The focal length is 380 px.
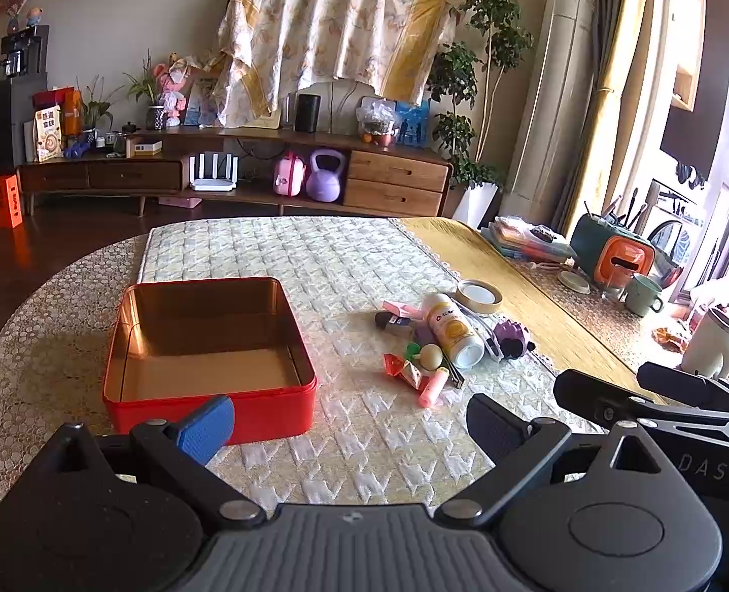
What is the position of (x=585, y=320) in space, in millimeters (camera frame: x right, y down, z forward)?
(425, 43, 640)

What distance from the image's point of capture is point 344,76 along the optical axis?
1733 millimetres

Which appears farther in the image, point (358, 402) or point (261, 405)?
point (358, 402)

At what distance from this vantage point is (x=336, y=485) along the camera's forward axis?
290 millimetres

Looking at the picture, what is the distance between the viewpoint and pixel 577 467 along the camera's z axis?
74 millimetres

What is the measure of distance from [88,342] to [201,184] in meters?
1.68

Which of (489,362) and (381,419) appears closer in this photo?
(381,419)

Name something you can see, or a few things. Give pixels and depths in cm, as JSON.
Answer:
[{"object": "pink tube", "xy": [431, 388], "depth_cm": 39.5}, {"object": "white bottle", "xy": [454, 327], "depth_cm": 45.4}, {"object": "red tin", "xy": [275, 413], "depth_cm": 29.9}, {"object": "tape roll", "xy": [480, 297], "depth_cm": 58.0}, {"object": "red-wrapped sweet", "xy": [396, 365], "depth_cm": 41.1}]

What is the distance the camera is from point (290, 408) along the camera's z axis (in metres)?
0.30

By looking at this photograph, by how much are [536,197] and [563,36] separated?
0.93m

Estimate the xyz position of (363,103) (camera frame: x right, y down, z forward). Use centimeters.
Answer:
(0.4, -105.4, 189.7)

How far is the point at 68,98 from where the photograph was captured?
5.002 ft

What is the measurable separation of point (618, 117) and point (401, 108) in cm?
119.0

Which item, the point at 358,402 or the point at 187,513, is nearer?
the point at 187,513

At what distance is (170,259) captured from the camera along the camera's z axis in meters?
0.55

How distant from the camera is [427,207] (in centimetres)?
193.1

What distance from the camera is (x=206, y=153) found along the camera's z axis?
1.80 metres

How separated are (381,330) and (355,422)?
165 mm
